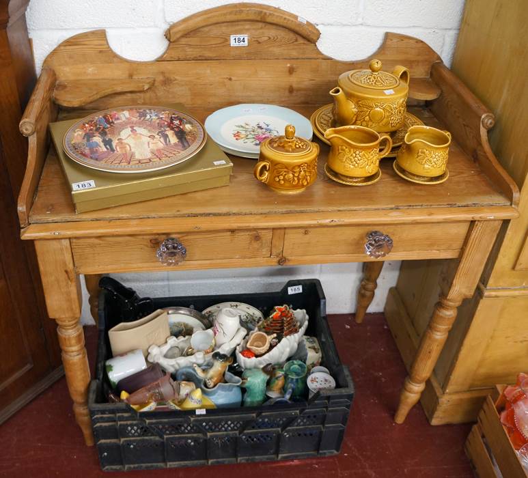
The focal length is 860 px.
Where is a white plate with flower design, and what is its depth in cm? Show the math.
Position in the image: (253, 126)
Opposite edges: (206, 130), (309, 121)
Size in the image = sqrt((309 - 206)^2 + (130 - 121)^2) = 103 px
Physical size: about 22.2 cm
Distance = focal length * physical size / size in the image = 860 * 22.2 / 103 = 185.4 cm
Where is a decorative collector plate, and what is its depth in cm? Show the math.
Position in the image: (134, 139)
Opposite edges: (63, 143), (205, 135)
Size in the image = sqrt((205 - 63)^2 + (143 - 135)^2) = 142 px
Physical size: about 28.4 cm
Distance = focal length * physical size / size in the image = 860 * 28.4 / 142 = 172.0 cm
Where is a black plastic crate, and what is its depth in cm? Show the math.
Position in the image: (223, 425)
Opposite edges: (94, 431), (350, 380)
Size in the image = sqrt((350 - 94)^2 + (431 - 380)^2) = 261 px
Physical size: about 58.2 cm
Distance = focal length * physical size / size in the image = 860 * 58.2 / 261 = 191.8 cm
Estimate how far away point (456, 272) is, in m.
1.777
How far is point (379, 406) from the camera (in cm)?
215.5
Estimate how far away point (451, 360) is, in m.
2.020
